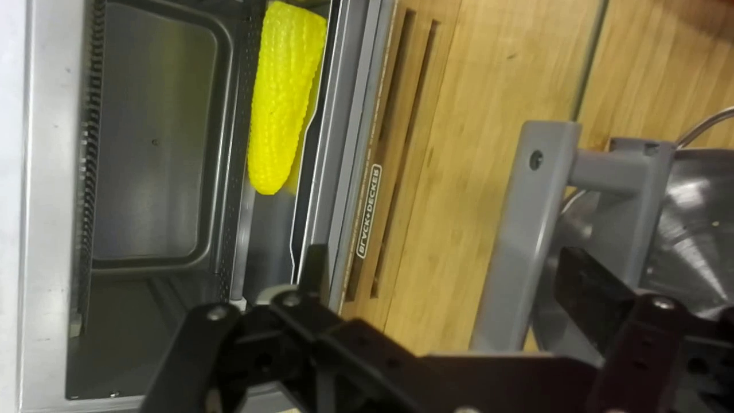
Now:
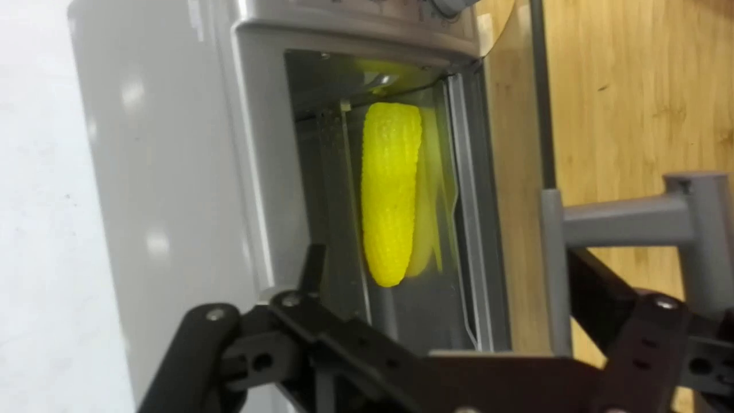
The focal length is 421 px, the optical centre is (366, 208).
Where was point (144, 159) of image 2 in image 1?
out of view
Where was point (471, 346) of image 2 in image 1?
[292, 269]
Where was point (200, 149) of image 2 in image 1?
out of view
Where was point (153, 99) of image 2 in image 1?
out of view
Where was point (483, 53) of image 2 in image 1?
out of view
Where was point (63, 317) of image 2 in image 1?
out of view
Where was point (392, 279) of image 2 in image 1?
[264, 188]
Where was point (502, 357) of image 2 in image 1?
on the gripper
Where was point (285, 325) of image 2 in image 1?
on the gripper
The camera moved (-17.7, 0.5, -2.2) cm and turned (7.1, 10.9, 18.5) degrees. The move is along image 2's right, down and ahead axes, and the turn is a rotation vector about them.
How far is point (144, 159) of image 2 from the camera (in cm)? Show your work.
Match in image 1: out of view, so can't triangulate
Depth ≈ 27.5 cm
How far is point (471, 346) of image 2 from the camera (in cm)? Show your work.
Match in image 1: (292, 269)
Lens distortion: small
Corrected for the turn = (292, 269) rotated by (-7.1, -10.9, -18.5) degrees = (238, 363)
Shift in x = 238 - 471 = -233 px
Pixels from centre = 238 - 366 = -128 px
Depth = (focal length · move right - pixels from centre · move ahead) / shift = (421 · (-17.7) - (-128) · (-2.2)) / (-233) = (-7451.7 - 281.6) / (-233) = -7733.3 / (-233) = 33.2 cm
